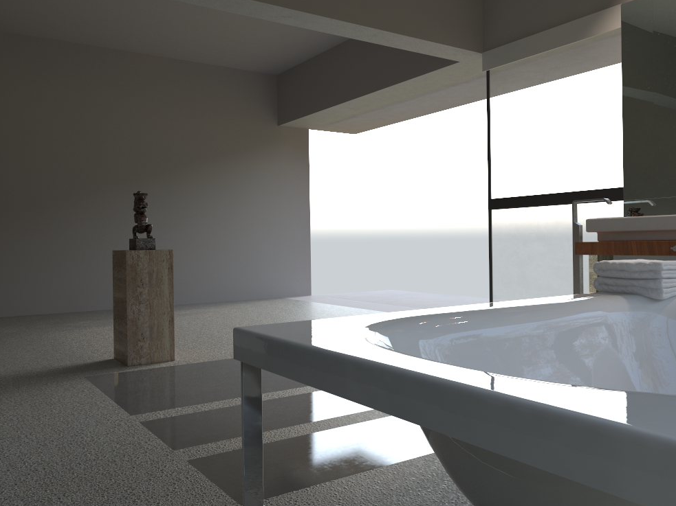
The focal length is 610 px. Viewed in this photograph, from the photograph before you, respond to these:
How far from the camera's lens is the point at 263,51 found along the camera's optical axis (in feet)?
23.5

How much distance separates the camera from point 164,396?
2.93 meters

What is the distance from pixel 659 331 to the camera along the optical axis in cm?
226

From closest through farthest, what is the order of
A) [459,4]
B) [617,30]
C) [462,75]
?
1. [459,4]
2. [462,75]
3. [617,30]

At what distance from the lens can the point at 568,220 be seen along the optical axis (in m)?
7.02

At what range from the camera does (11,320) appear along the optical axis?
6.03 m

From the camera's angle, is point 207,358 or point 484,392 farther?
point 207,358

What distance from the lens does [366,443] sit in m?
2.19

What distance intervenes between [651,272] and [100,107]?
6270mm

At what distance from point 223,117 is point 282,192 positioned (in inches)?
49.5

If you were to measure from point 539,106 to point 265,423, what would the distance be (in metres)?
6.16

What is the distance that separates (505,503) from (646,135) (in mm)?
3502

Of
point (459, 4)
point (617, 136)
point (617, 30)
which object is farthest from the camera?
point (617, 30)

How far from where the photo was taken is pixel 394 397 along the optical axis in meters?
1.05

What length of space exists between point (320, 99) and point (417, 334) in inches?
235

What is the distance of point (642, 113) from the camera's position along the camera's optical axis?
4.00 m

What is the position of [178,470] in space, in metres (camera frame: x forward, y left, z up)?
(1.96, 0.51, -0.70)

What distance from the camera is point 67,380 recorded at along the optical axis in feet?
10.8

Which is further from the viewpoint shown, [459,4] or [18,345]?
[459,4]

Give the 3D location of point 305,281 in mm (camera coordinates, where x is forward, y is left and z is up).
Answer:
(8440, 447, -399)

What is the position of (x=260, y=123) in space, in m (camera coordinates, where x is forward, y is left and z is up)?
(8.05, 1.02, 1.71)

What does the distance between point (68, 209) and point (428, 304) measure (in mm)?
4168
